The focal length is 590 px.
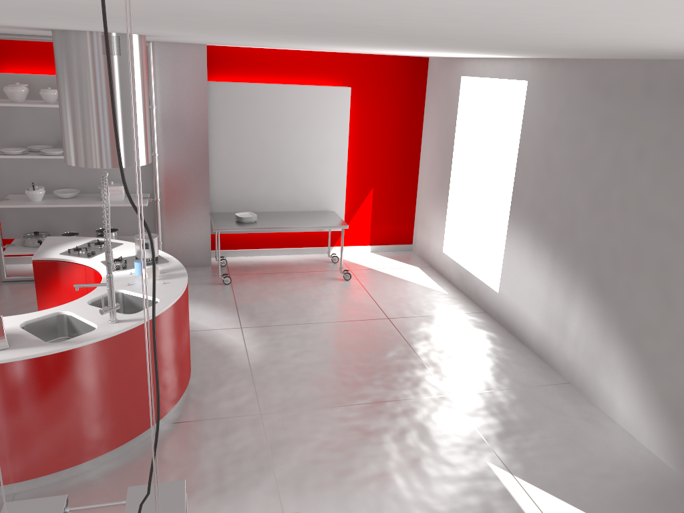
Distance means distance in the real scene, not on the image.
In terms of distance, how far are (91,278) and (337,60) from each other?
4171 millimetres

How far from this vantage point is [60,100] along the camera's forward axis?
14.2 feet

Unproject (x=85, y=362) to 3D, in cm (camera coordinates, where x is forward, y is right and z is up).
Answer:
(343, -149, -61)

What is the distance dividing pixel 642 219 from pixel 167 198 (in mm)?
5035

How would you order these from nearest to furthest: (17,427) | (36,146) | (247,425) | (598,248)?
(17,427)
(247,425)
(598,248)
(36,146)

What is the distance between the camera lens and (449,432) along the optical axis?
4.24m

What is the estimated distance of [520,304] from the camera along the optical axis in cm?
570

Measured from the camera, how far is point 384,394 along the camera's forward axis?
469cm

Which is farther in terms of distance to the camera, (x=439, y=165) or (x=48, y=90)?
(x=439, y=165)

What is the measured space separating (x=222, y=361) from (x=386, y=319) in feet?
5.89

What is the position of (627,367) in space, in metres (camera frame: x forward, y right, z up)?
(4.34, 2.09, -0.81)

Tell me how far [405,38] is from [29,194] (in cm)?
493

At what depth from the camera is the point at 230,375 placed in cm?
485

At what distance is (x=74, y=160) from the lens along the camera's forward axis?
4.38 metres

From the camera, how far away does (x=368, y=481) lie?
3702 millimetres

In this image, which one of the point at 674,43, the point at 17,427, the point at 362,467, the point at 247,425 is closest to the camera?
the point at 674,43

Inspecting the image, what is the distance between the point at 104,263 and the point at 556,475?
3.63 m

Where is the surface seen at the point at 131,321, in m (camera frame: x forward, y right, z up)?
(3.70, -1.31, -0.41)

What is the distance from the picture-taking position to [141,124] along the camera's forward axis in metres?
4.47

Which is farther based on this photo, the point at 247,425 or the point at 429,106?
the point at 429,106

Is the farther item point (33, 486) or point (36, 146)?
point (36, 146)

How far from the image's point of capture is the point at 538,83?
5299mm

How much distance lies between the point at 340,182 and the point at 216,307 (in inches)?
93.4
